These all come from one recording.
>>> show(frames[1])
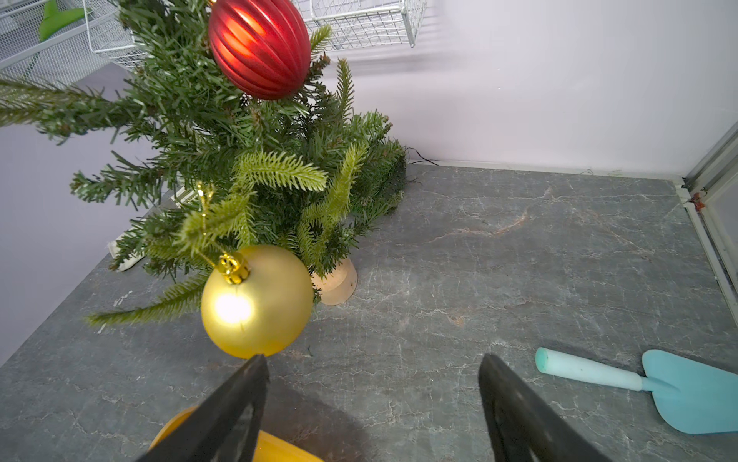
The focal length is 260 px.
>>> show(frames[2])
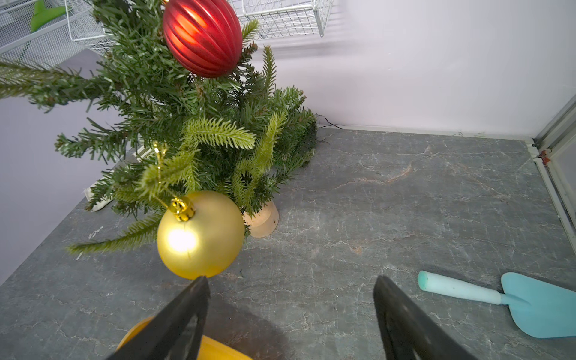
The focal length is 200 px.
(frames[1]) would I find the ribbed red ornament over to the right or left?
left

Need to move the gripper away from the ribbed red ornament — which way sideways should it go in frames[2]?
right

